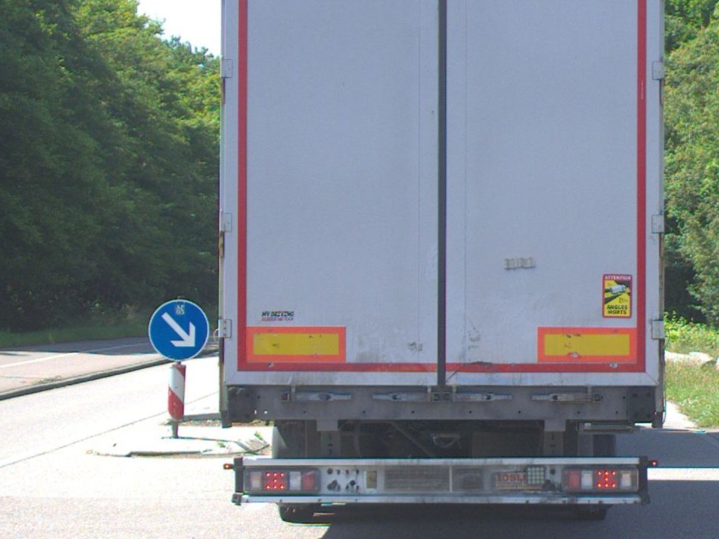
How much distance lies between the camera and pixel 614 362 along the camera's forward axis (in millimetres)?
14098

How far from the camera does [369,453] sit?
16.6 m

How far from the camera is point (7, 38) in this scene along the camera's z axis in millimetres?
72177

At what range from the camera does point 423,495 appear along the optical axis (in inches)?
570

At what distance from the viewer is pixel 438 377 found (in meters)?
14.1

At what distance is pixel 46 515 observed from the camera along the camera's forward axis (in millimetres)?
18072

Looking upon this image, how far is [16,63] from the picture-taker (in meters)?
75.0

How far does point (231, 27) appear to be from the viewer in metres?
14.2
